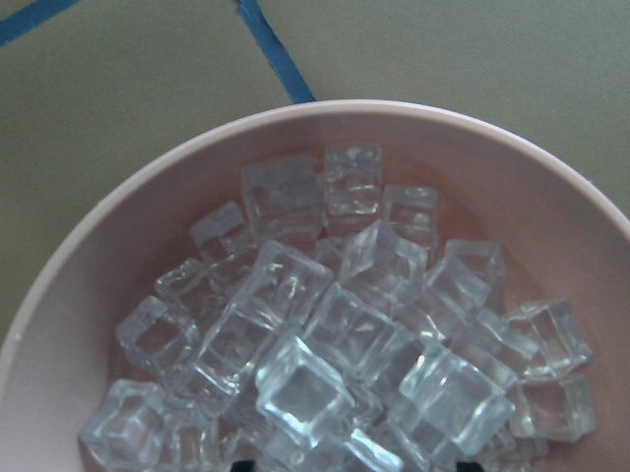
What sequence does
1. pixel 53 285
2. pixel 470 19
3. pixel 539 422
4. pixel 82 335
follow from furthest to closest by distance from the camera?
pixel 470 19
pixel 539 422
pixel 82 335
pixel 53 285

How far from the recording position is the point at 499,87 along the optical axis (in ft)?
0.739

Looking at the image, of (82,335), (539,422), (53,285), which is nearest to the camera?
(53,285)

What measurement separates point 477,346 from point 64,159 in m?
0.198

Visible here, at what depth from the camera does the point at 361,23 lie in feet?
0.726

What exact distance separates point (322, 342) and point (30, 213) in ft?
0.510

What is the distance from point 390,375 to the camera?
0.507ft

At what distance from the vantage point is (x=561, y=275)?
0.531ft

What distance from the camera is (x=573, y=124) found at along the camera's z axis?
228 millimetres

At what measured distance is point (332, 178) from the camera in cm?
15.1

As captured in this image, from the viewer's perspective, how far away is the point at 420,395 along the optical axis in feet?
0.486

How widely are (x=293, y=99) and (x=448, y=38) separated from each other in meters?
0.082

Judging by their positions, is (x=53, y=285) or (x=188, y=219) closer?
(x=53, y=285)

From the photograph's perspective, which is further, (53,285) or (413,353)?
(413,353)

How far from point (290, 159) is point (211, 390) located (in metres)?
0.084

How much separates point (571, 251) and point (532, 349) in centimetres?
3.9

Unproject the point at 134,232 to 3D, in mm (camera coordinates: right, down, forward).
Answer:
(-54, -1, 136)

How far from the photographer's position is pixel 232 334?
15.9 cm

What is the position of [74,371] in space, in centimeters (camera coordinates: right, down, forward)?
(-7.7, 4.4, 14.5)

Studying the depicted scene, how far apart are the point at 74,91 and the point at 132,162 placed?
0.043m

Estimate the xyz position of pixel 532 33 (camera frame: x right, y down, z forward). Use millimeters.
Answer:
(108, -100, 226)

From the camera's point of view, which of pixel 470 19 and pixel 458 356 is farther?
pixel 470 19

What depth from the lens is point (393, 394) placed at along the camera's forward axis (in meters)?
0.154
